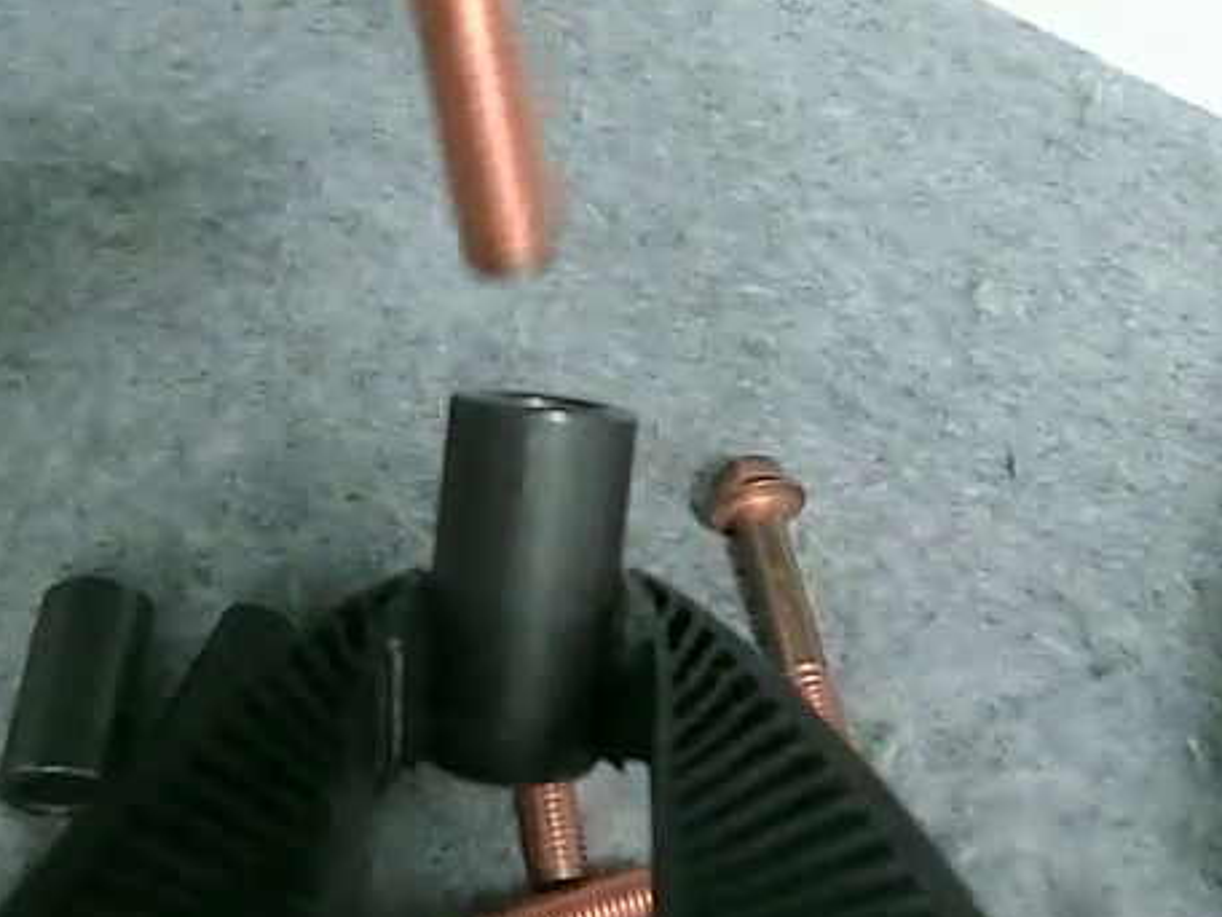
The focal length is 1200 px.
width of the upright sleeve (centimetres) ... 2
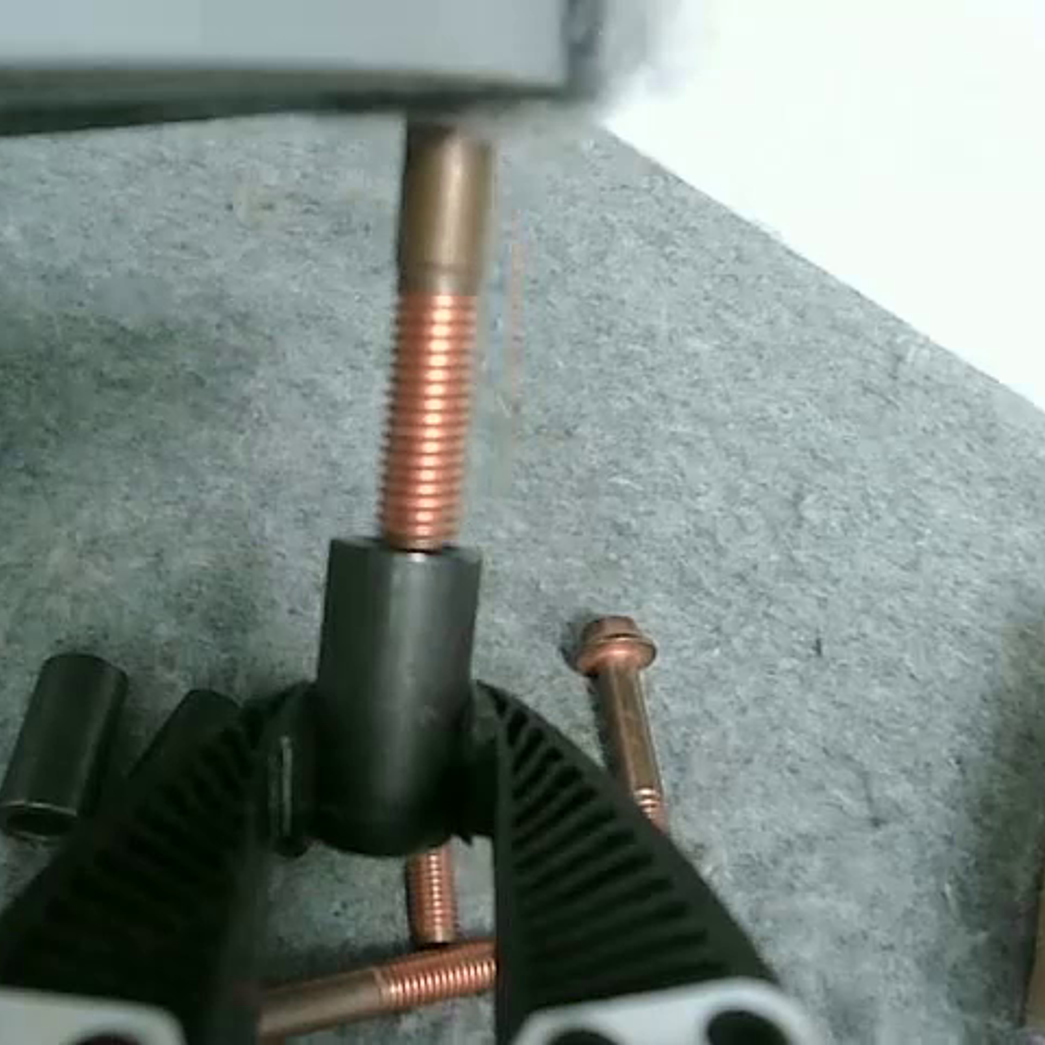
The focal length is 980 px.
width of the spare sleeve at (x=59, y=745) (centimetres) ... 2
